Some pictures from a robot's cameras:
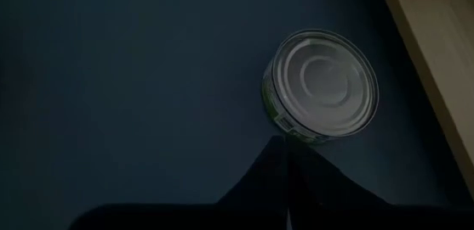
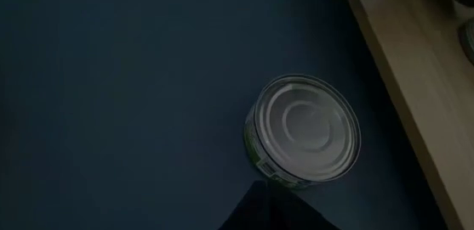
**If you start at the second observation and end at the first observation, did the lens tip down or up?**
down

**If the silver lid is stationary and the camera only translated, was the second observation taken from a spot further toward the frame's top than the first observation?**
yes

